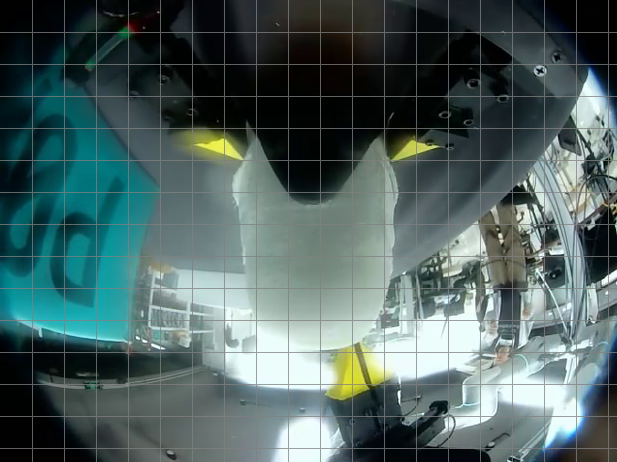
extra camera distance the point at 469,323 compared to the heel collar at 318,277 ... 3.31 meters
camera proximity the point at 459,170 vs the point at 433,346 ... the point at 459,170
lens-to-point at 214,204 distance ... 0.20 meters
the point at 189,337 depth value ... 3.21 meters
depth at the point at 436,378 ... 2.89 meters
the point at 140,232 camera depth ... 0.14 meters
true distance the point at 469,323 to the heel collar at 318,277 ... 5.42 meters
